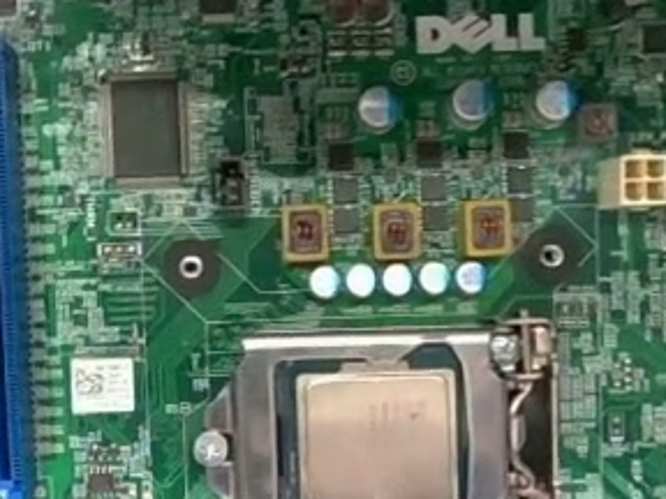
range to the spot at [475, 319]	19 centimetres
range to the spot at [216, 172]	19 centimetres
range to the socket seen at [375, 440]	19 centimetres
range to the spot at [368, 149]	19 centimetres
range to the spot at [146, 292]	19 centimetres
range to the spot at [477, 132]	20 centimetres
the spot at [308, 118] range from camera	19 centimetres
